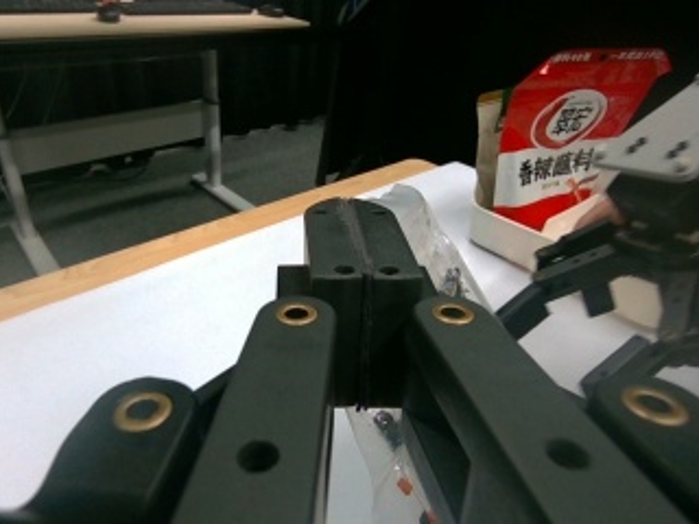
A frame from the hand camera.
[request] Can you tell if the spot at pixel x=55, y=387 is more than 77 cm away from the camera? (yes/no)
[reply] no
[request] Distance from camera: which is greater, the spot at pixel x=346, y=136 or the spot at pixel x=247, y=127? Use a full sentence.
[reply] Ranking the spot at pixel x=346, y=136 and the spot at pixel x=247, y=127 by depth, the farther comes out as the spot at pixel x=247, y=127.
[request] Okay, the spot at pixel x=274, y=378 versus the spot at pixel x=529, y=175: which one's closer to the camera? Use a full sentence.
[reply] Between the spot at pixel x=529, y=175 and the spot at pixel x=274, y=378, the nearer to the camera turns out to be the spot at pixel x=274, y=378.
